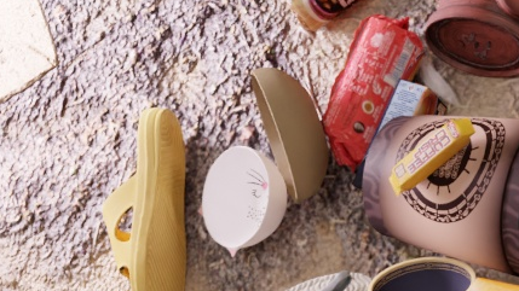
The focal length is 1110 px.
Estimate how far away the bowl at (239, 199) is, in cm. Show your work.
Opposite edges: (234, 145), (234, 255)
True size ≈ 12.5 cm
Size in pixels = 255 − 145 = 110 px
Distance = focal length × true size ÷ size in pixels = 1110 × 12.5 ÷ 110 = 126.1 cm
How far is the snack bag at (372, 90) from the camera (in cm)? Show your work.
Opposite edges: (409, 18), (330, 151)
True size ≈ 17.2 cm
Size in pixels = √((409 − 330)² + (151 − 18)²) = 155 px
Distance = focal length × true size ÷ size in pixels = 1110 × 17.2 ÷ 155 = 123.2 cm
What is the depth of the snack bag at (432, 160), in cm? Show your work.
Opposite edges: (391, 184), (471, 120)
True size ≈ 9.7 cm
Size in pixels = √((471 − 391)² + (184 − 120)²) = 102 px
Distance = focal length × true size ÷ size in pixels = 1110 × 9.7 ÷ 102 = 105.6 cm
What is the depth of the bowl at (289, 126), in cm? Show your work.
Opposite edges: (269, 67), (310, 197)
True size ≈ 15.0 cm
Size in pixels = √((310 − 269)² + (197 − 67)²) = 136 px
Distance = focal length × true size ÷ size in pixels = 1110 × 15.0 ÷ 136 = 122.4 cm
